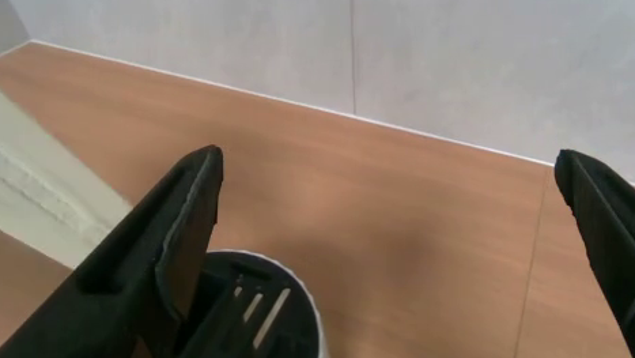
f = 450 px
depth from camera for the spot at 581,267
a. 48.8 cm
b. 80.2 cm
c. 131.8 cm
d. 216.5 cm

a.

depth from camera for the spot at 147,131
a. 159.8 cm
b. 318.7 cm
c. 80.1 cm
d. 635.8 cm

c.

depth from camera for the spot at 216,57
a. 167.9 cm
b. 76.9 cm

b.

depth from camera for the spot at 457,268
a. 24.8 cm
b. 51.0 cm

b.

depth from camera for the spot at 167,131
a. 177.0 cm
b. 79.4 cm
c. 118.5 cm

b.

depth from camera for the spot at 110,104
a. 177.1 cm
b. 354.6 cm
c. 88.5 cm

c.

